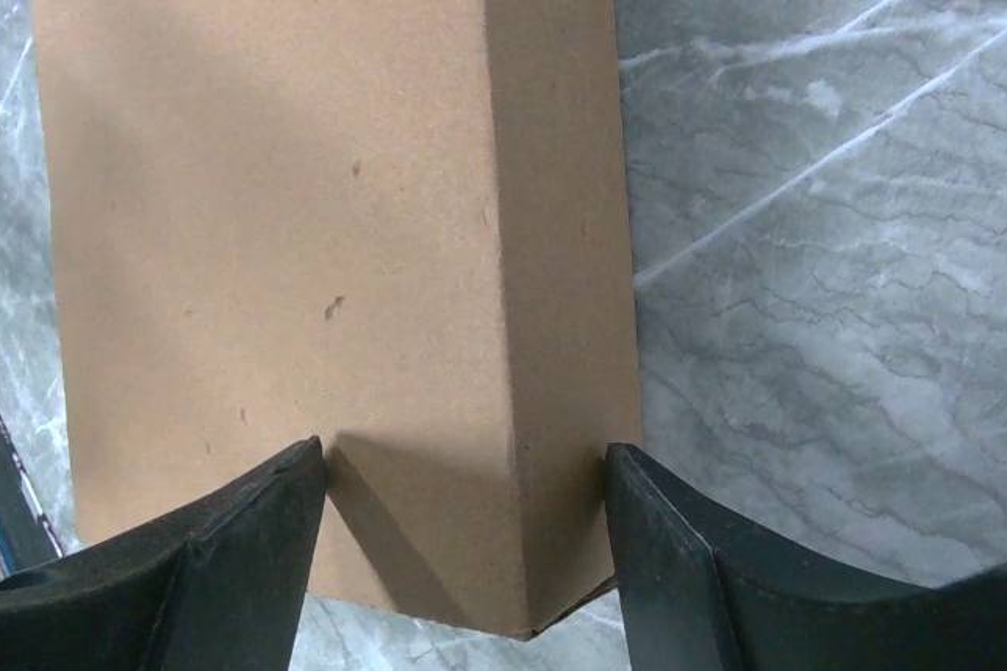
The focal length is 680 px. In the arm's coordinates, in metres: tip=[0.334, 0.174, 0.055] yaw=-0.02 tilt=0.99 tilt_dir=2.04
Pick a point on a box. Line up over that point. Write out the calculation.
Box: at (340, 196)
Where the gripper would land: (466, 457)
Error right in the image ≈ -0.019 m
Error up in the image ≈ 0.056 m
Image right, in the arm's axes = (cos(yaw), sin(yaw)) = (cos(-0.02), sin(-0.02)) = (1.000, -0.020)
Image up, in the arm's axes = (-sin(yaw), cos(yaw)) = (0.020, 1.000)
Move = error right · image right + error up · image up = -0.019 · (1.000, -0.020) + 0.056 · (0.020, 1.000) = (-0.018, 0.056) m
Goal = tip + move = (0.334, 0.174) + (-0.018, 0.056) = (0.316, 0.230) m
Length of the move = √((-0.018)² + 0.056²) = 0.059 m
Lined up to begin with (within 0.02 m)? 0.059 ≥ 0.02, so no
